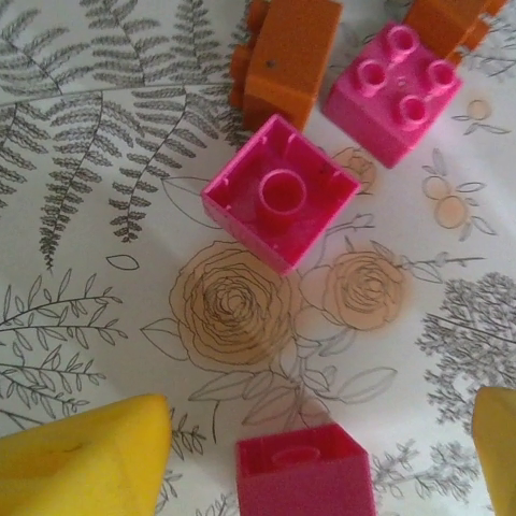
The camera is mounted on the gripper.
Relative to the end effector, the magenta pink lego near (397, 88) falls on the right.
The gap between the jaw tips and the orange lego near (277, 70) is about 9 cm.
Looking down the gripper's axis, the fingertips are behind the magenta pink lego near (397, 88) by 7 cm.
